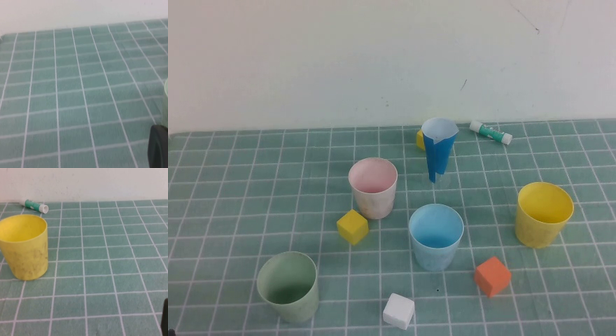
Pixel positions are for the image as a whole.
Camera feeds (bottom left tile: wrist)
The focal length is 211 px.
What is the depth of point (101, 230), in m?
0.487
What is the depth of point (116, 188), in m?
0.597
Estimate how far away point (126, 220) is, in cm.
52.6
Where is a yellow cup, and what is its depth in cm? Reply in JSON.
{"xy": [22, 248], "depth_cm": 29.9}
